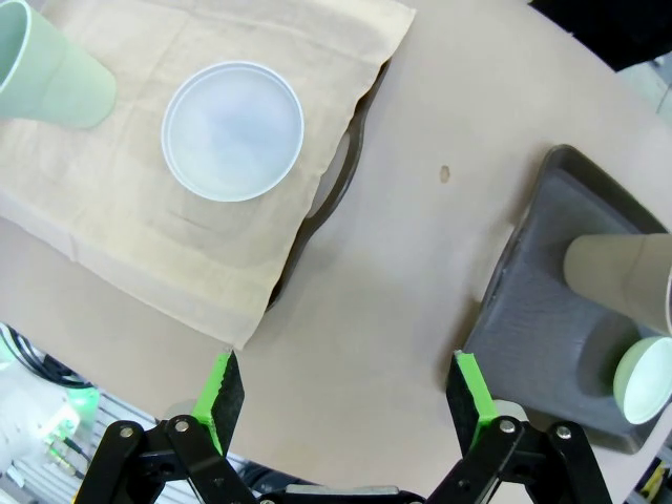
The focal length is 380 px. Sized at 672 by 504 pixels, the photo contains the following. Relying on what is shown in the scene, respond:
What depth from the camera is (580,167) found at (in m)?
0.336

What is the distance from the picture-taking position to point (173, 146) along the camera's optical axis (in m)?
0.281

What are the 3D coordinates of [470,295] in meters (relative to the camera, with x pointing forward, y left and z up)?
(0.363, -0.129, -0.035)

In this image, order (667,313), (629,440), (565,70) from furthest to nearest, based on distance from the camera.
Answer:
(629,440) → (565,70) → (667,313)

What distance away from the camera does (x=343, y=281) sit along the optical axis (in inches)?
13.90

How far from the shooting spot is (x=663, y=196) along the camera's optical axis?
368 mm

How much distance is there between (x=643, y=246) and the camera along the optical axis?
0.795ft

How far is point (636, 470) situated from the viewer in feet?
1.414

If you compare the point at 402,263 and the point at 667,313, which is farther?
the point at 402,263

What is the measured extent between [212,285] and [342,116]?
7.38 inches

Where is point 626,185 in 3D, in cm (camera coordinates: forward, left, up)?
(36.2, -34.2, 9.0)

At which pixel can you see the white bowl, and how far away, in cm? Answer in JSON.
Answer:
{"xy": [233, 130], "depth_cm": 31.5}

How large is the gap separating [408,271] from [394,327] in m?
0.056

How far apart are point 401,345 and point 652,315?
0.769ft

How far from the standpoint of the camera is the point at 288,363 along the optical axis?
1.179 feet

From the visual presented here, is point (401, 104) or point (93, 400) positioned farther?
point (93, 400)

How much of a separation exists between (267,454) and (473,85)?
439 mm

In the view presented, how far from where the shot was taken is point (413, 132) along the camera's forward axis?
0.340 m
